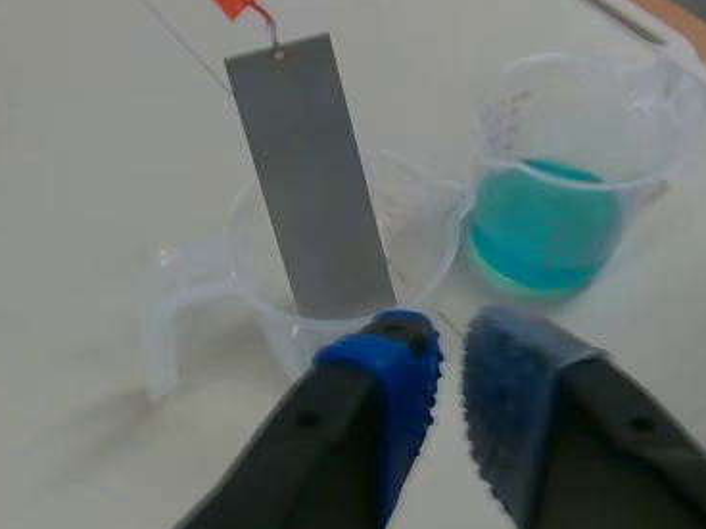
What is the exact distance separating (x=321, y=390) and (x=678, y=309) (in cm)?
29.7

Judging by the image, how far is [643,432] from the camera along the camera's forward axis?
10.9 cm

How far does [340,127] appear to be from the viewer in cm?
32.6

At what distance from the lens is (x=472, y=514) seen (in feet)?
1.021

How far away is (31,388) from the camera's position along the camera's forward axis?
0.349m

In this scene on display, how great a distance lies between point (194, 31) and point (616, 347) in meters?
0.334

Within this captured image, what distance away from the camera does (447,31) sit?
50.2 cm

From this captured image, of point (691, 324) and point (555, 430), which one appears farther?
point (691, 324)

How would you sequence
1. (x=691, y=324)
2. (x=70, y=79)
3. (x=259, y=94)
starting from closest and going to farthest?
1. (x=259, y=94)
2. (x=691, y=324)
3. (x=70, y=79)

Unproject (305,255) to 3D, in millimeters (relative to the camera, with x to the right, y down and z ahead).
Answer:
(-20, -3, 333)

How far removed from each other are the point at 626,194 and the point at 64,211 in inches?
11.43

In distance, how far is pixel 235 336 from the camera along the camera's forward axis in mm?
366

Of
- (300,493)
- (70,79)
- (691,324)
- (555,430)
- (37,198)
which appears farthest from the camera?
(70,79)

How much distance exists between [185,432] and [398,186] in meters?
0.180

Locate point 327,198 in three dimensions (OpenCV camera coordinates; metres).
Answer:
(-0.011, -0.028, 0.330)

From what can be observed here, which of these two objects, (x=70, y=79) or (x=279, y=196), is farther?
(x=70, y=79)

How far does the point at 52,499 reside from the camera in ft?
1.039

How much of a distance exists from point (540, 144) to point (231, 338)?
0.198 m

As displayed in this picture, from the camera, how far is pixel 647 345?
1.174 feet

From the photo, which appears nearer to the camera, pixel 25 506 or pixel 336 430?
pixel 336 430

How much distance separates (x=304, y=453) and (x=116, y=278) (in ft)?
0.996

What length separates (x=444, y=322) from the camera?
1.202ft

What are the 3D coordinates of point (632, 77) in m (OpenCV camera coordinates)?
(0.140, -0.093, 0.378)
